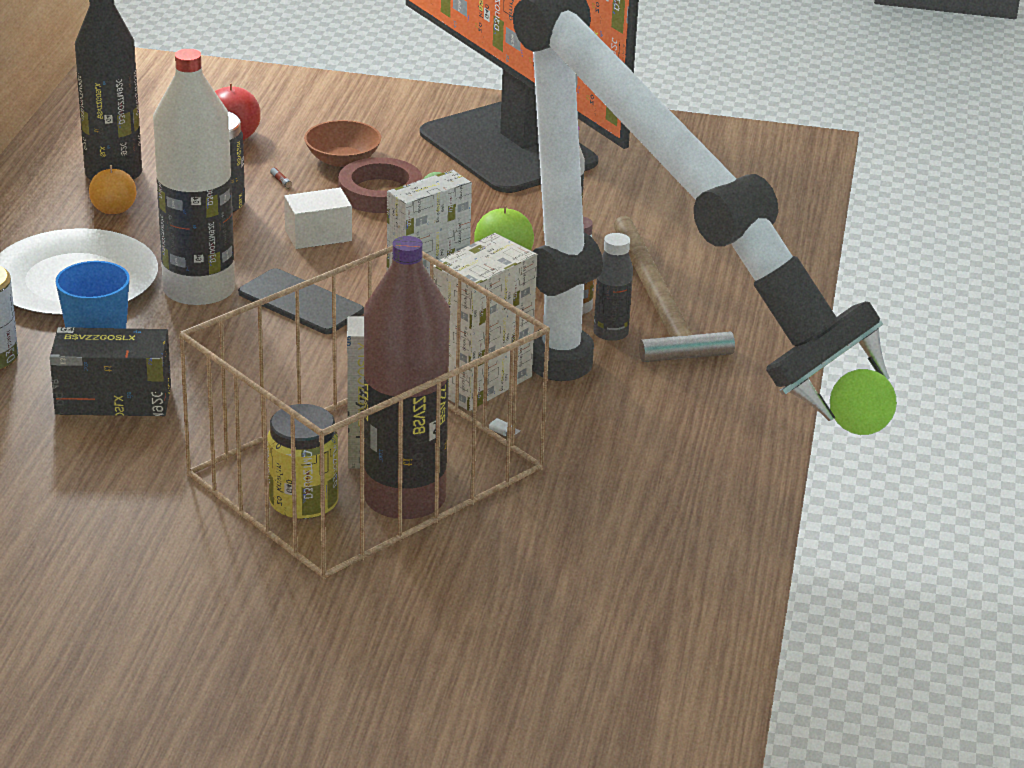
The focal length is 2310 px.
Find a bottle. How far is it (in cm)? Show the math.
Pixel: (614, 289)
Edge pixels: (610, 340), (617, 233)
Apparent size = √((617 − 610)² + (340 − 233)²) = 107 px
Actual size ≈ 13.4 cm
Depth = focal length × actual size / apparent size = 2310 × 13.4 / 107 = 289.3 cm
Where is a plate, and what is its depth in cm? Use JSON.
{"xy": [66, 249], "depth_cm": 287.7}
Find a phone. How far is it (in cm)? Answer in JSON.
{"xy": [309, 301], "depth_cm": 279.0}
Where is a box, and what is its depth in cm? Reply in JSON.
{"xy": [508, 283], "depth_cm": 257.3}
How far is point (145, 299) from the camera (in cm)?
279.7
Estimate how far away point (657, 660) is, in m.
2.263
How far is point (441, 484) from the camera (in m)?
2.447
